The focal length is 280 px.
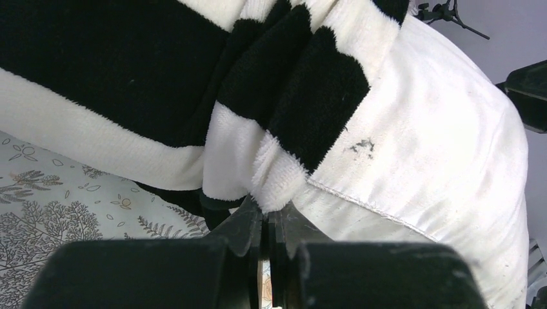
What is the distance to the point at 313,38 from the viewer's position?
0.132 meters

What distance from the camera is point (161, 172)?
13.1 cm

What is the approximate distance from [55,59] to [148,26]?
1.49 inches

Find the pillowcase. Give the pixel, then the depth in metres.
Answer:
[129, 84], 0.116 metres

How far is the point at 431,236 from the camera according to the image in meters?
0.198

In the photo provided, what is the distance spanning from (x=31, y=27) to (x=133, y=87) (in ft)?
0.132

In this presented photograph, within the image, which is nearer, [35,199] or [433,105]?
[433,105]

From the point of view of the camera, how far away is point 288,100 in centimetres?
11.8

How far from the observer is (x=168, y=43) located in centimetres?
11.9

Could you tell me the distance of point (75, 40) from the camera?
0.109m

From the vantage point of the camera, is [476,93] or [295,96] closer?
[295,96]

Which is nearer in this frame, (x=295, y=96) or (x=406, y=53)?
(x=295, y=96)

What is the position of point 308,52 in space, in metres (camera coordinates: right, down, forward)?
(0.015, -0.049, 0.129)

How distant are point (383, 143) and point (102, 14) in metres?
0.155

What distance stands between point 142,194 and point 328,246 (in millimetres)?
289

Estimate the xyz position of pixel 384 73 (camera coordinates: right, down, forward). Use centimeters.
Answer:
(6.9, -5.3, 17.2)

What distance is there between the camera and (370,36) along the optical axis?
0.470 feet

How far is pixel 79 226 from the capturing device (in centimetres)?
24.9
